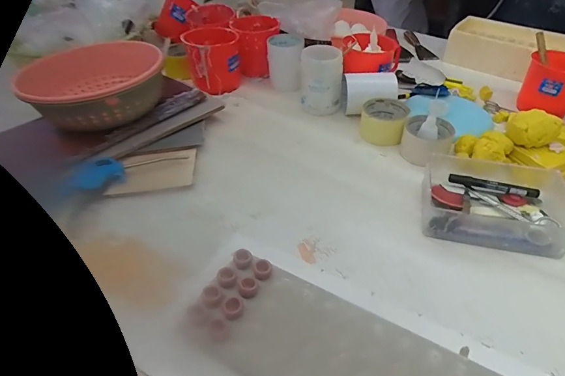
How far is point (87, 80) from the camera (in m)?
0.624
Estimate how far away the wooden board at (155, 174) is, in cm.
60.9
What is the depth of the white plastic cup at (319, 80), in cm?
75.6
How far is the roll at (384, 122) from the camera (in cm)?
71.4
